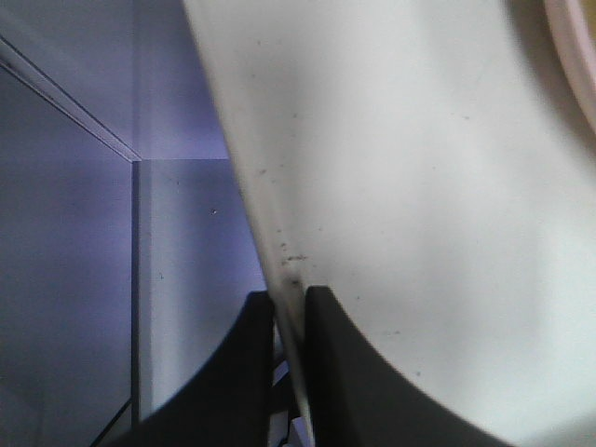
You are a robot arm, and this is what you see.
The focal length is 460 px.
Question: Which one is more distant from the lens: point (434, 225) or point (92, 22)?
Answer: point (92, 22)

Question: Point (360, 189) and point (142, 205): which of them is farther from the lens?
Answer: point (142, 205)

Question: Say the depth of point (320, 228). In cm, please. A rough figure will do.
Answer: 14 cm

Question: Depth of point (479, 153) from the viewer? In cm, please. A rough figure will do.
Answer: 16 cm

